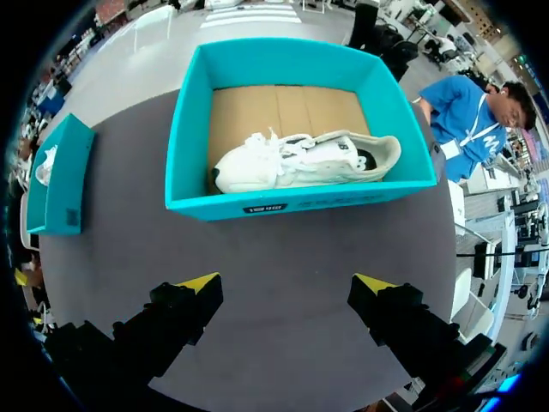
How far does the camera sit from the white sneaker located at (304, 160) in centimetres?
22.7cm.
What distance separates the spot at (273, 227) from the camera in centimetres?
30.6cm.
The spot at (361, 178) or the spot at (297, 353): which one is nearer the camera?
The spot at (361, 178).
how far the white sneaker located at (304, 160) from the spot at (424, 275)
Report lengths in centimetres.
41.4cm.
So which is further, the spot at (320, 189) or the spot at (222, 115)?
The spot at (222, 115).
